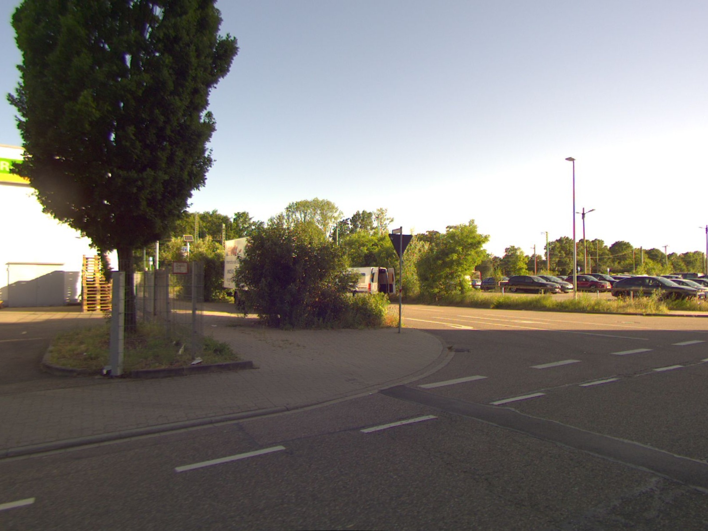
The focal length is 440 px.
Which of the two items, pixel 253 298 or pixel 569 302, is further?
pixel 569 302

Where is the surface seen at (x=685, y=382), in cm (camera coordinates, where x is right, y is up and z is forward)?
(482, -164, 649)

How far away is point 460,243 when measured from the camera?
31.2 meters

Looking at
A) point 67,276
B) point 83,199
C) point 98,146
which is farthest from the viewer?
point 67,276

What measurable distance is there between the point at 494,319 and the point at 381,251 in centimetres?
2056

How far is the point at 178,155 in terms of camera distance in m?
9.94

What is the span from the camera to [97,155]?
944 centimetres

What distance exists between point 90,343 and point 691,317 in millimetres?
21822

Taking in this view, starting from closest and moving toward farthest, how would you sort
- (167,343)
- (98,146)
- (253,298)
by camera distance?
(167,343) < (98,146) < (253,298)

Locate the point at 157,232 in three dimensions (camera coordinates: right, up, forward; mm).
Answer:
(-4671, 749, 10195)

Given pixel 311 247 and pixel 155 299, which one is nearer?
pixel 155 299

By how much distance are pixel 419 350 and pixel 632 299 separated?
19407 mm

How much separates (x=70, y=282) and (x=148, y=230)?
17314 mm

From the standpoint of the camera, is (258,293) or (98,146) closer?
(98,146)

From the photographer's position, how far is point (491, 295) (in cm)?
2820

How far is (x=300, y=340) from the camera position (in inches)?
414

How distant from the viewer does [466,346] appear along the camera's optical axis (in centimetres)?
1096

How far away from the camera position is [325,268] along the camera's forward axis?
15.9 meters

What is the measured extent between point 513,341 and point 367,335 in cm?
387

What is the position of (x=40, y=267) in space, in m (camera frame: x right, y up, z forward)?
(-16.84, -0.10, 22.83)

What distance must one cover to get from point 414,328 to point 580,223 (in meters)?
41.0

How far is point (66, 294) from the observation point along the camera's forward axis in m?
23.5

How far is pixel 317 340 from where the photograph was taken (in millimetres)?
10675
